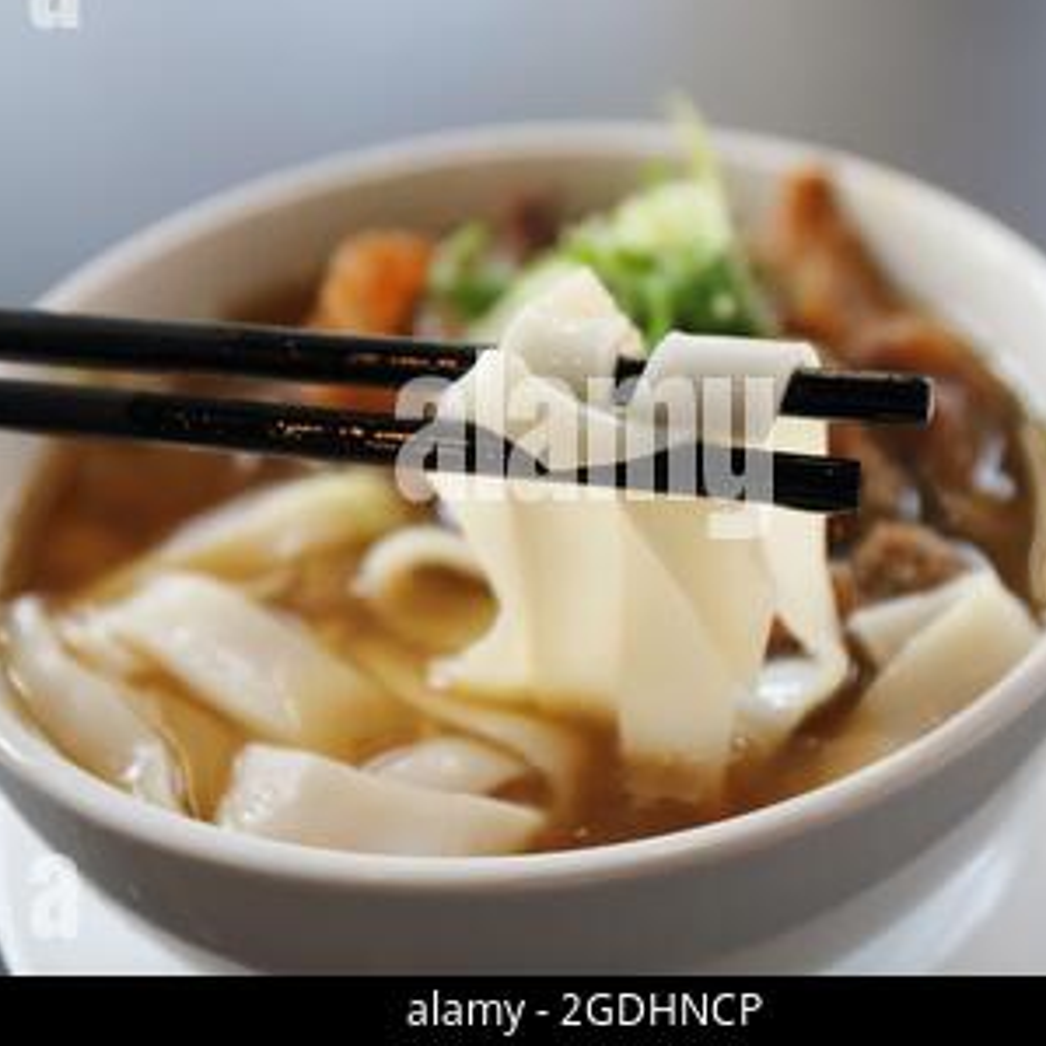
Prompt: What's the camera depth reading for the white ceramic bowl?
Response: I'd estimate 0.381 m.

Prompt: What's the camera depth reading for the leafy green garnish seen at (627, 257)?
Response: I'd estimate 0.506 m.

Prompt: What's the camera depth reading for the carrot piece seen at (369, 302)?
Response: I'd estimate 0.513 m.

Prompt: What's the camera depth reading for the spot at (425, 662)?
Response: I'd estimate 0.461 m.

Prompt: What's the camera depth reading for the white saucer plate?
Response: I'd estimate 0.432 m.

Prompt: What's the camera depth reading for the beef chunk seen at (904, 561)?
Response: I'd estimate 0.468 m.

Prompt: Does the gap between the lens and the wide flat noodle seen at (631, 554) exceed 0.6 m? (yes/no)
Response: no

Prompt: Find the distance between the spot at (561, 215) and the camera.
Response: Looks like 0.544 m.

